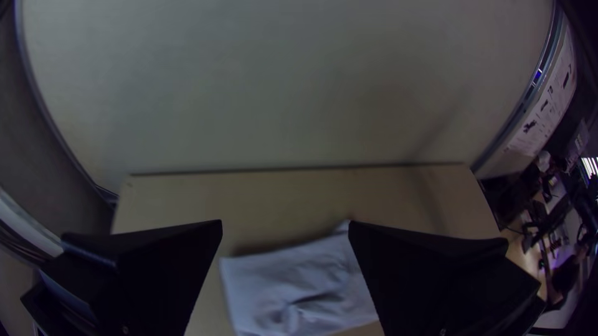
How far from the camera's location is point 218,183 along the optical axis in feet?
1.602

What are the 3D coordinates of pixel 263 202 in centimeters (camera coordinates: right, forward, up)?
(-5.0, 47.7, -7.1)

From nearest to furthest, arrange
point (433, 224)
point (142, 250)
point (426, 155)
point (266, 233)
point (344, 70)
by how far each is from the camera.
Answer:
point (142, 250) → point (344, 70) → point (266, 233) → point (433, 224) → point (426, 155)

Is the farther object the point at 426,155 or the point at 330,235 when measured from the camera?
the point at 426,155

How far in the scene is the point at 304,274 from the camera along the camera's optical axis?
0.382m

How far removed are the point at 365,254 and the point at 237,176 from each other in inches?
17.68

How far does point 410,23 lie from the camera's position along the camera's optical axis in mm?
281

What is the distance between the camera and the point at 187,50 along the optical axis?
0.930 ft

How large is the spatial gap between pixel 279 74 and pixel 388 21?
228 millimetres

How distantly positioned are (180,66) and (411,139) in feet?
1.944

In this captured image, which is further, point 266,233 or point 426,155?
point 426,155

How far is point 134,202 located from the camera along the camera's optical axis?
0.417m

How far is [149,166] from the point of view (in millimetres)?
469

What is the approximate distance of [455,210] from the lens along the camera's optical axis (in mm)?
537

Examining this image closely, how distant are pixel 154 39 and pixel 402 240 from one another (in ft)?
1.282

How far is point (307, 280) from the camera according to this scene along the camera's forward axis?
37.5 centimetres

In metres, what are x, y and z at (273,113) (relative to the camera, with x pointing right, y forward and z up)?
(-0.024, 0.422, 0.115)

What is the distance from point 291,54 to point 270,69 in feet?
0.149

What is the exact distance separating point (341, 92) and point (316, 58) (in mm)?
95

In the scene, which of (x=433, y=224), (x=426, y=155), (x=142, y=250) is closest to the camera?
(x=142, y=250)

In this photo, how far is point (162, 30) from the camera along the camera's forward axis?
0.242 meters

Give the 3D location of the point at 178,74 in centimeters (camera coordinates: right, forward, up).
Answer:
(-18.6, 31.4, 16.7)

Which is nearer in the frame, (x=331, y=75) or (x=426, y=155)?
(x=331, y=75)
